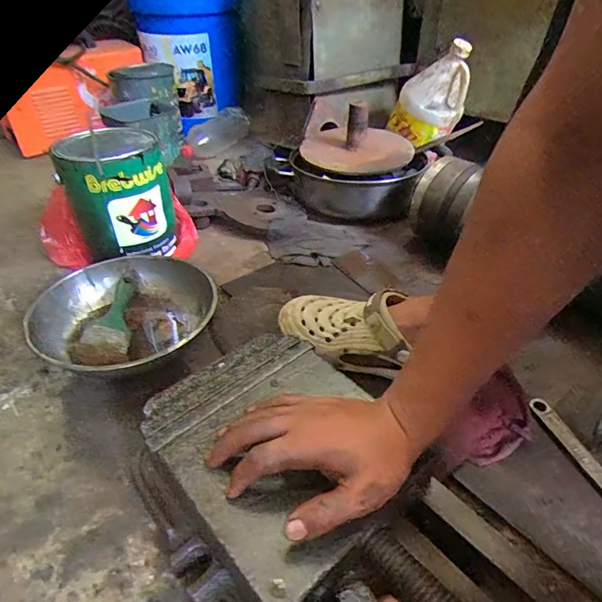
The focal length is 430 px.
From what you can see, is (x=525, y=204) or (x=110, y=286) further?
(x=110, y=286)

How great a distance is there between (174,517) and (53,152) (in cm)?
58.8

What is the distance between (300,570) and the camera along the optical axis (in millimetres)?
283

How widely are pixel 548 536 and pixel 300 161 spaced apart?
0.75 metres

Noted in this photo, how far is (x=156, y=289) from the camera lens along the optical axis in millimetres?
721

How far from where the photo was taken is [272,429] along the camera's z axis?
324mm

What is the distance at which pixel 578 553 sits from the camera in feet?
1.30

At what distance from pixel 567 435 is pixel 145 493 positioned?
0.46 m

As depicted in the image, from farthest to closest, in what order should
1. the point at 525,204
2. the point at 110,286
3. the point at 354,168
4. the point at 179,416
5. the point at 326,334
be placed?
the point at 354,168
the point at 110,286
the point at 326,334
the point at 179,416
the point at 525,204

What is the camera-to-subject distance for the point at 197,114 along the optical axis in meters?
1.44

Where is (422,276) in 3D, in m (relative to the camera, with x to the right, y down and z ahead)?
(0.211, -0.043, 0.740)

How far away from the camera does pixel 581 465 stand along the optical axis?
0.46 meters

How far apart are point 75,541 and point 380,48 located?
3.681 feet

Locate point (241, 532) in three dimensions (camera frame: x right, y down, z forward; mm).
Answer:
(-42, 164, 302)

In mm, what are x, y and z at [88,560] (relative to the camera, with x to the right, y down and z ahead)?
(-200, 243, 400)

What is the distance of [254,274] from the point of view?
2.469 feet

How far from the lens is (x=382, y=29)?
1.00 m

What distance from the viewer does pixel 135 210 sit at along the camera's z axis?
2.352 ft

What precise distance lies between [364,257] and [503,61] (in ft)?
1.94

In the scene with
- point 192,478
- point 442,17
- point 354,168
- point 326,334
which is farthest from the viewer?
point 442,17

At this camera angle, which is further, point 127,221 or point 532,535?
point 127,221

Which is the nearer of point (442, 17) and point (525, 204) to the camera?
point (525, 204)

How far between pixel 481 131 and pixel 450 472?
34.11 inches
